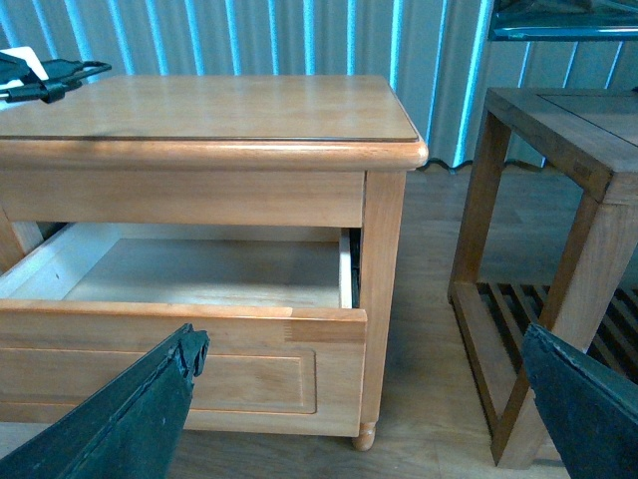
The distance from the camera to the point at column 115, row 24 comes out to 145.0 centimetres.
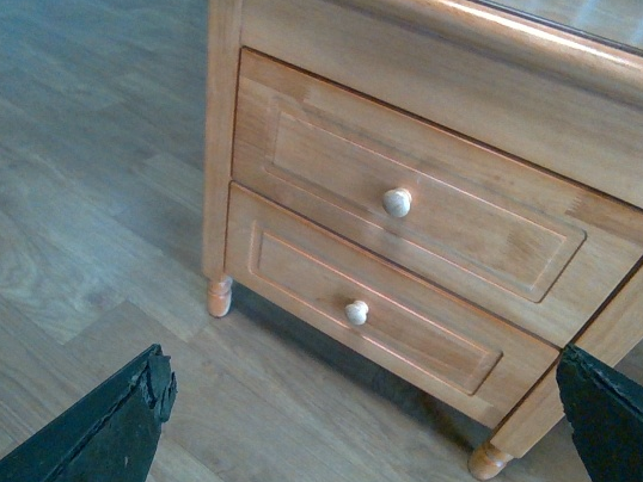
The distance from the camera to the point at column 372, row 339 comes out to 54.3 centimetres.
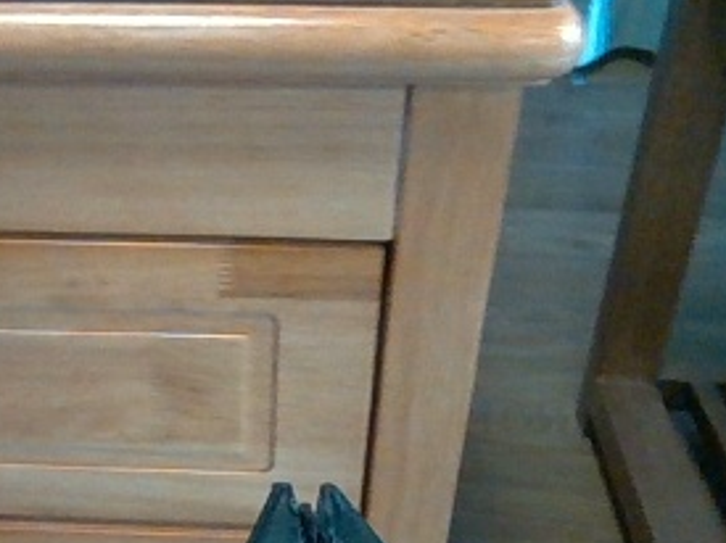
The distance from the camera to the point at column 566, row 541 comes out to 82.9 centimetres.
